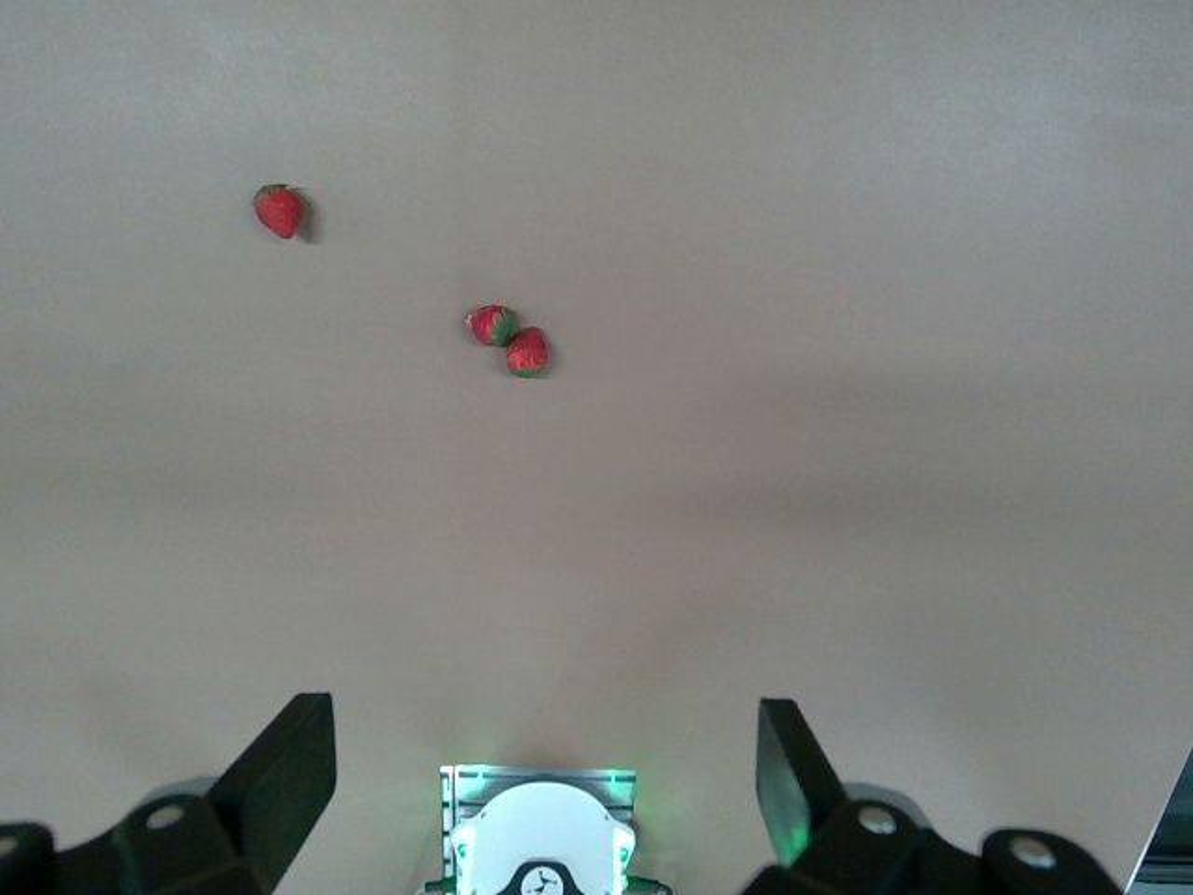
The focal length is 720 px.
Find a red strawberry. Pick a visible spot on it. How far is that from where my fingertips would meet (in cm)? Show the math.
Where the fingertips would meet: pixel (553, 713), depth ≈ 16.4 cm
Red strawberry: pixel (280, 206), depth ≈ 51.0 cm
Forward = object depth − fingertip depth = 51.0 − 16.4 = 34.6 cm
Right of the fingertips ≈ -21.7 cm
Down from the fingertips ≈ -23.4 cm
Straight-line distance = √(forward² + right² + down²) = √(34.6² + (-21.7)² + (-23.4)²) = 47.1 cm
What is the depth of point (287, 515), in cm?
61.9
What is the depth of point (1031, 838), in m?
0.098
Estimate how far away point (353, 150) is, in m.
0.521
